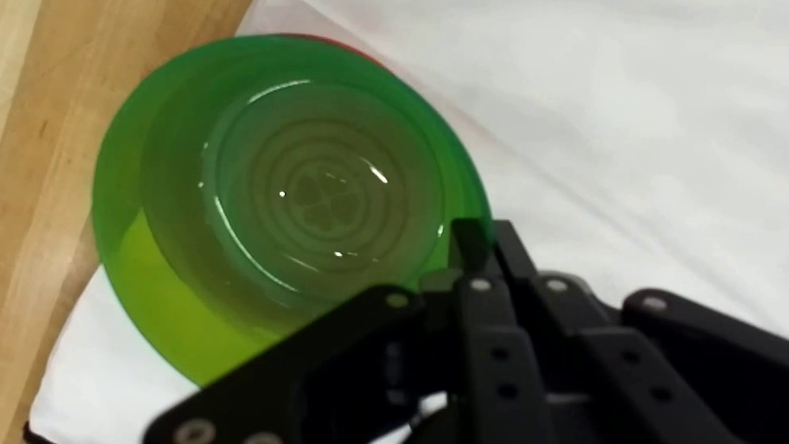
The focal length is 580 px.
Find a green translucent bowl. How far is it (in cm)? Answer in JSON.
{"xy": [288, 180], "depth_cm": 20.2}
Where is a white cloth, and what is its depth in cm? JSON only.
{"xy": [641, 50], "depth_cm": 24.3}
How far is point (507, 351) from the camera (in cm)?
9.6
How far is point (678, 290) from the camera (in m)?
0.270
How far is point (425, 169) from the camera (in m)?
0.194
